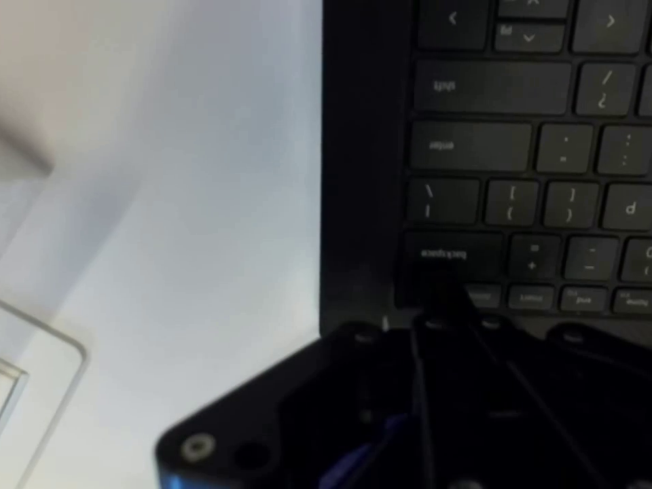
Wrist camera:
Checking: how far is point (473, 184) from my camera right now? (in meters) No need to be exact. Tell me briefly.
The scene depth at point (473, 184) is 0.16 metres.
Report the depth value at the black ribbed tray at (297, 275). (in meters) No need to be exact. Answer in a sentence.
I can't answer that: there isn't a black ribbed tray in the photo.
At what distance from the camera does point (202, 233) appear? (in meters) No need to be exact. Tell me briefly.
The camera sees point (202, 233) at a depth of 0.18 metres.
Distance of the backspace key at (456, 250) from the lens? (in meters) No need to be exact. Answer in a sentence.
Relative to the camera, the backspace key at (456, 250) sits at a depth of 0.17 metres.
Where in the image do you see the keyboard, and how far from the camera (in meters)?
(627, 153), 0.15 metres
